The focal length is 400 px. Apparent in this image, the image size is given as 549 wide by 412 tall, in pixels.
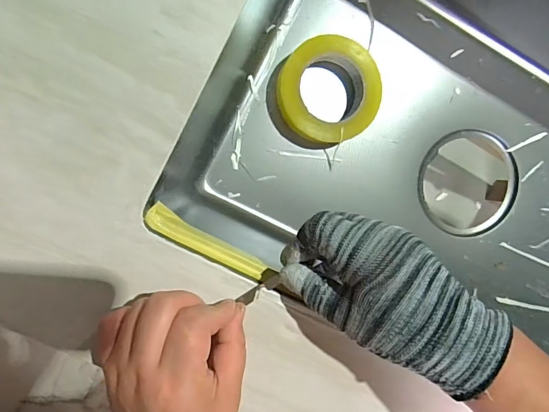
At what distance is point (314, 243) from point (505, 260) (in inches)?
15.63

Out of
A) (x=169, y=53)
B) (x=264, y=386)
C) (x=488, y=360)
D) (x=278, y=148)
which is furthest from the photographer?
(x=278, y=148)

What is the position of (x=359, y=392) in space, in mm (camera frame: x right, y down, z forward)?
(65, 143, 309)

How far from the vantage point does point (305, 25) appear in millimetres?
480

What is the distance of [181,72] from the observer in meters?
0.272

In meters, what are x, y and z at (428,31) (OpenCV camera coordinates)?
(0.191, -0.216, 0.498)

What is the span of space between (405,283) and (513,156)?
1.297 feet

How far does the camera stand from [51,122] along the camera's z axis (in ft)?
0.871

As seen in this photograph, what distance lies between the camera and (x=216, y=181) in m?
0.479

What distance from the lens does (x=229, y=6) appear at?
27.2 cm

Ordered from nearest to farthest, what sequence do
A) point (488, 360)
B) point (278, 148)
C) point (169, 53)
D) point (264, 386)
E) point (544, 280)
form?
point (488, 360)
point (169, 53)
point (264, 386)
point (278, 148)
point (544, 280)

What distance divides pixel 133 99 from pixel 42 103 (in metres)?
0.058

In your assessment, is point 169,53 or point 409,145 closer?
point 169,53

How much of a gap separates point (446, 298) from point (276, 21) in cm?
36.5

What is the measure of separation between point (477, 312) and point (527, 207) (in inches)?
14.82

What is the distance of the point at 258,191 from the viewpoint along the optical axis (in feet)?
1.621

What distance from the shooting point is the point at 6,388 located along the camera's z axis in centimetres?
113.6

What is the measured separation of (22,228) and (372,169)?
0.377 metres

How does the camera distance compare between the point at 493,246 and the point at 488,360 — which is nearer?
the point at 488,360

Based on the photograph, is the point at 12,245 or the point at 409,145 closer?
the point at 12,245

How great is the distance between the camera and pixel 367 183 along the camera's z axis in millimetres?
503

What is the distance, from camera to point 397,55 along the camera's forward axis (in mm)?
496

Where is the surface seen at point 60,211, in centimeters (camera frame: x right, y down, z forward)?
(-14.5, 0.4, 27.4)
